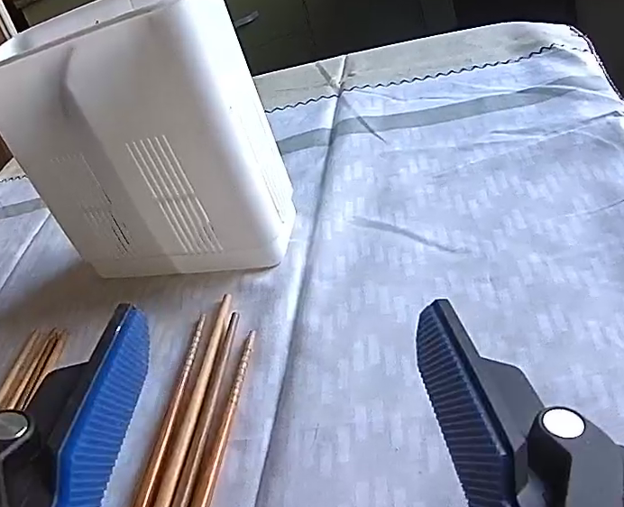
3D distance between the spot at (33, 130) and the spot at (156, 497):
19.3 cm
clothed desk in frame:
Yes
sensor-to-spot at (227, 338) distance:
27.5 cm
